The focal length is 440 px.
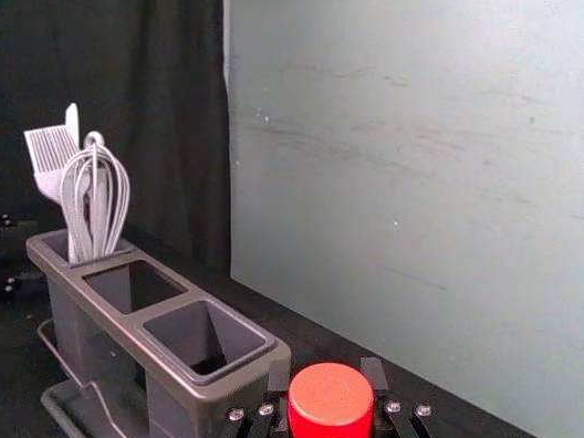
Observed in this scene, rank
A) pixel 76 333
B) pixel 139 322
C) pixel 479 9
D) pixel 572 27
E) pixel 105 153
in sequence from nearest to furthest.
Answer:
pixel 139 322
pixel 105 153
pixel 76 333
pixel 572 27
pixel 479 9

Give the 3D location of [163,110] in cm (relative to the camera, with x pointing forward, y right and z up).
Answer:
(93.3, -27.7, 23.4)

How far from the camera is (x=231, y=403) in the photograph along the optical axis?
20.1cm

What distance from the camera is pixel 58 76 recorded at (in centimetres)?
80.2

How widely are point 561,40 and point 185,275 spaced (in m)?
0.594

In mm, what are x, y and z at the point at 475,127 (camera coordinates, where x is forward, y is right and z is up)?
(644, 273, 136)

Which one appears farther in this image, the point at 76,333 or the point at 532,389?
the point at 532,389

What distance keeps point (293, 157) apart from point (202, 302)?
2.109 feet

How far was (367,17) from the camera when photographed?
0.711m

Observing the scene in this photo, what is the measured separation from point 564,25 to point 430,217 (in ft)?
1.063

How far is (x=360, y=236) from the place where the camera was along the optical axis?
0.825m

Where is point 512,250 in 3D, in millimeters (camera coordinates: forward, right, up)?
(652, 333, -48)

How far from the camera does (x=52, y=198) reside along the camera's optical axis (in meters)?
0.317

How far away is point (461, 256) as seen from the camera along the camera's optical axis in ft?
2.317

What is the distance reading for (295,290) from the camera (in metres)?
0.974

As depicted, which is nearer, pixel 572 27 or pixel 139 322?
pixel 139 322

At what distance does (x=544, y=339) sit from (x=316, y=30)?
634 millimetres

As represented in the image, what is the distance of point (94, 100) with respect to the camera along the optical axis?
2.813 ft

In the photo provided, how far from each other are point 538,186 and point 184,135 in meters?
0.699

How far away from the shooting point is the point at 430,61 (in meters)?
0.663

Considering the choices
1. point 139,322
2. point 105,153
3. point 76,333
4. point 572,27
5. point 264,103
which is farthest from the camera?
point 264,103

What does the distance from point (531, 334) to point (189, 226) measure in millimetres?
735

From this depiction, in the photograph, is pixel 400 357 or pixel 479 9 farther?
pixel 400 357
